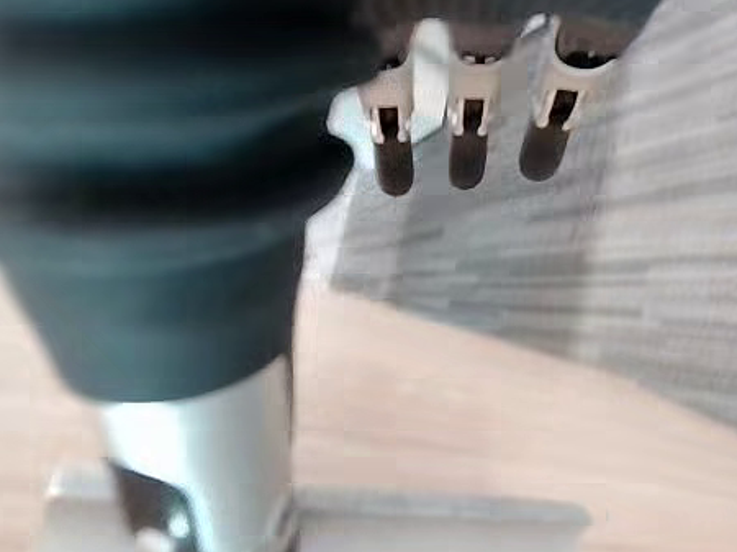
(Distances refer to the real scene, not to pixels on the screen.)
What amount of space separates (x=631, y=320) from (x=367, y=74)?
859mm

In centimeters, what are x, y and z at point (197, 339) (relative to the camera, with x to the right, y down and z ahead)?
(-2.3, 0.9, 6.9)

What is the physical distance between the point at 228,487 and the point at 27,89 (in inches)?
2.32

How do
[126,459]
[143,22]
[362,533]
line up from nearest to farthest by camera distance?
[143,22] → [126,459] → [362,533]

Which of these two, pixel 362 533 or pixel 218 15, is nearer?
pixel 218 15

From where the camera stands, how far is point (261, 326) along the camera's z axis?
7.4 centimetres

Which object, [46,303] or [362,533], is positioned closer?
[46,303]

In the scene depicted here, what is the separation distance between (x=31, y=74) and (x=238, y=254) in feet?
0.09

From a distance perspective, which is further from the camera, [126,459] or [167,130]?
[126,459]

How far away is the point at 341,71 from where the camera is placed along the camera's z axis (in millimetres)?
66

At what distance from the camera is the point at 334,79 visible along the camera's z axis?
0.07m

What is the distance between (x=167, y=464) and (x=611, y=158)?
3.301 feet

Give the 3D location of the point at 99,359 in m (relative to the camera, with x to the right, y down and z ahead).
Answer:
(-0.036, 0.011, 0.069)

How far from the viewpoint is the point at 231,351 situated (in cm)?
7.2

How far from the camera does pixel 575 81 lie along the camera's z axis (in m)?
0.15

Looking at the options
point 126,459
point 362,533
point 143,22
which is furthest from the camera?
point 362,533

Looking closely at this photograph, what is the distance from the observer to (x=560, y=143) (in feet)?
0.57

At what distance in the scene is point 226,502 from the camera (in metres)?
0.08

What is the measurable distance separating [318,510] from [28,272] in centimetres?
8.1

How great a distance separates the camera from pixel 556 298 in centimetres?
93.1

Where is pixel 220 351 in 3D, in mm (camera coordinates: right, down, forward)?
(-21, 11, 71)

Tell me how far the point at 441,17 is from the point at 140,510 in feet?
0.30

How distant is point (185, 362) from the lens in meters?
0.07
